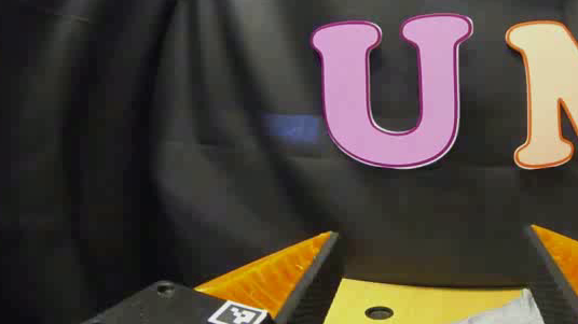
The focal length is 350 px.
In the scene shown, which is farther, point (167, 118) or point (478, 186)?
point (167, 118)

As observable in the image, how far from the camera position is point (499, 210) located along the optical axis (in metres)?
0.546

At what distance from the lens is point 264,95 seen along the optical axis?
28.21 inches

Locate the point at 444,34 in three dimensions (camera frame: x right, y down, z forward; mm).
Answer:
(256, -243, 498)

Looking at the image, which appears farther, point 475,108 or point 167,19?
point 167,19

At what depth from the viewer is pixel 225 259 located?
2.656ft

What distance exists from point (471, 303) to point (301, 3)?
2.526ft

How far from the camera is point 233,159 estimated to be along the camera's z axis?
2.508 feet

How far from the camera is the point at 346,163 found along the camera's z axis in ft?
2.163

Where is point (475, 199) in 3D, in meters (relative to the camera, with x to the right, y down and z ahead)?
(0.325, 0.091, 0.560)

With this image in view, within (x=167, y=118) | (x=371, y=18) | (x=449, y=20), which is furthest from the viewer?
(x=167, y=118)

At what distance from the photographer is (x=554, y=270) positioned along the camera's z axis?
3.50 inches

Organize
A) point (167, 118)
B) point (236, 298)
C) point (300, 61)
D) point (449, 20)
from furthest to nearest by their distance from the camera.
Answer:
point (167, 118) → point (300, 61) → point (449, 20) → point (236, 298)

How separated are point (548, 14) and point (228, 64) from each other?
2.222 feet

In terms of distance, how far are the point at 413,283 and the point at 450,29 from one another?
58.3 cm

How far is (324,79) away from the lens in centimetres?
65.1

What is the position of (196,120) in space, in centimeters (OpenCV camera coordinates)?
(-21.5, -9.4, 77.5)

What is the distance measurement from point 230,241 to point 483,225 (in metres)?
0.548

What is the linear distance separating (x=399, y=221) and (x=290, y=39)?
466 mm

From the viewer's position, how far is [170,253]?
831mm

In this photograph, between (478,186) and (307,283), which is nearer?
(307,283)

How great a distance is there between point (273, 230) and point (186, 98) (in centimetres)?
37.8

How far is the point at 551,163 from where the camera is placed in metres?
0.479
